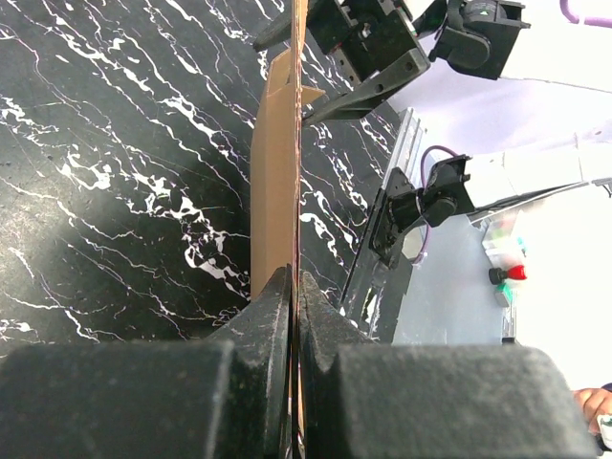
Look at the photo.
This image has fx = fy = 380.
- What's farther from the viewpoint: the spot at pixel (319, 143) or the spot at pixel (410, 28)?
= spot at pixel (319, 143)
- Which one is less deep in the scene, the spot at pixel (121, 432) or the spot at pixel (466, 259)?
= spot at pixel (121, 432)
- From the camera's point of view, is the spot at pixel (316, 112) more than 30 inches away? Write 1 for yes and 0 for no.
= 0
